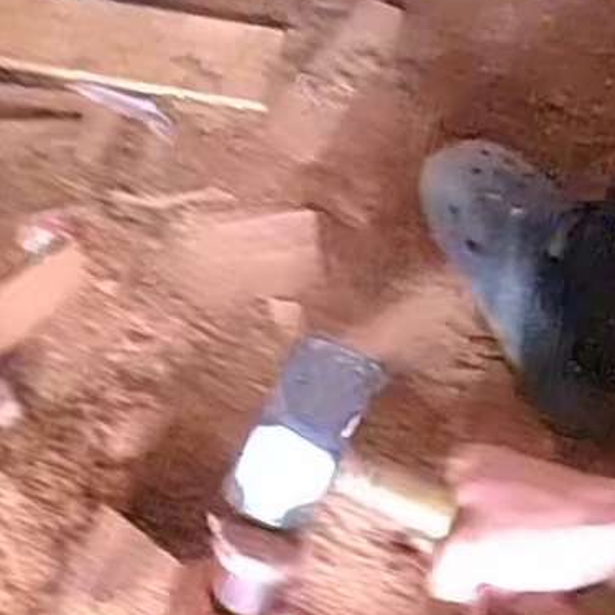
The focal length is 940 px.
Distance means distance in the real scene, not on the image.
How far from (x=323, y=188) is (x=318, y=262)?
74 millimetres

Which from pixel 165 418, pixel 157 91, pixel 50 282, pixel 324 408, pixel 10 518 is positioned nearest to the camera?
pixel 324 408

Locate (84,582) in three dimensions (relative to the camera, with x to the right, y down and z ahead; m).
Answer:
(-0.134, 0.166, 0.550)

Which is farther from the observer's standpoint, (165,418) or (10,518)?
(165,418)

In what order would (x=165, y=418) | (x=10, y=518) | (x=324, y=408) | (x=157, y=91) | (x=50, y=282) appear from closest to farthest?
(x=324, y=408) → (x=10, y=518) → (x=165, y=418) → (x=50, y=282) → (x=157, y=91)

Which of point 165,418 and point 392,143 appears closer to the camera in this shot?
point 165,418

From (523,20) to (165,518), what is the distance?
0.60 m

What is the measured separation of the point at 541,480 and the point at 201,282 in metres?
0.39

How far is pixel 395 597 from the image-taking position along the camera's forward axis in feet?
1.98

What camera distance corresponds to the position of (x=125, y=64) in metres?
0.85

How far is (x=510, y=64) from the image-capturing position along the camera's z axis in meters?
0.91

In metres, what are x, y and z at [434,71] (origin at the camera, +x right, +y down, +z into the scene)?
(0.118, -0.220, 0.894)

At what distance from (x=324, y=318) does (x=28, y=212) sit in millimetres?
262

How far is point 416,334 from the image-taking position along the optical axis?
2.511 ft

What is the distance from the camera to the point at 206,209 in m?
0.78

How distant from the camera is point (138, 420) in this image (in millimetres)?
664

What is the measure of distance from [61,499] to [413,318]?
1.041 ft

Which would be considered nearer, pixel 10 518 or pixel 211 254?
pixel 10 518

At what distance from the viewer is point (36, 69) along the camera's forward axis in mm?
849

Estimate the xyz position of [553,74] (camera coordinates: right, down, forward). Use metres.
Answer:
(0.229, -0.218, 0.909)

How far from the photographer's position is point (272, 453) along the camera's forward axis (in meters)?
0.42

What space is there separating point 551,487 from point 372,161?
1.540 ft

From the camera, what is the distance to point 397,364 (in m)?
0.75
